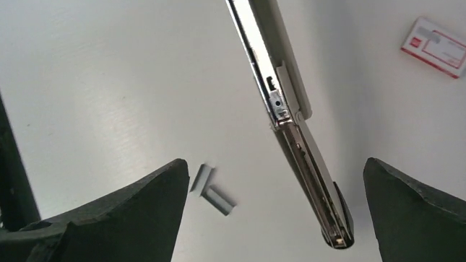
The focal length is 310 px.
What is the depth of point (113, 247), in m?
0.08
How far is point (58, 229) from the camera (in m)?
0.07
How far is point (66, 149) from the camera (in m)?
0.35
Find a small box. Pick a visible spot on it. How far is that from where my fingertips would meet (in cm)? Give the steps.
Where the fingertips would meet: at (275, 166), depth ≈ 14.9 cm
Small box: at (433, 45), depth ≈ 33.0 cm
Ahead = object depth - fingertip depth = 33.0 - 14.9 = 18.1 cm
Right of the fingertips ≈ 16.6 cm
Down from the fingertips ≈ -10.8 cm
Straight-line distance = sqrt(ahead^2 + right^2 + down^2) = sqrt(18.1^2 + 16.6^2 + (-10.8)^2) = 26.8 cm
